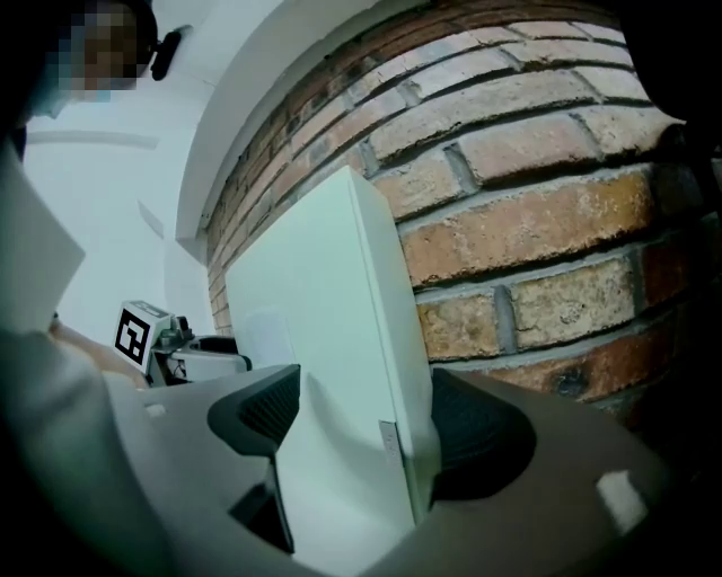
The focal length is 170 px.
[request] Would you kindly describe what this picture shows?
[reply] A gripper with black fingertips holds a pale, flat, box-like object beside a brick wall, with a black-and-white marker and some equipment in the background on the left.
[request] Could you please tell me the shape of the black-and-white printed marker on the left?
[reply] Roughly square
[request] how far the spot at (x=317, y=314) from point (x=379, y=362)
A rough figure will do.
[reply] 4 cm
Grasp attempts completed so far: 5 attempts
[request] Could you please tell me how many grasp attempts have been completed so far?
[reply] 5 attempts
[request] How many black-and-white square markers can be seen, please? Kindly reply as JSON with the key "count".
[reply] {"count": 1}
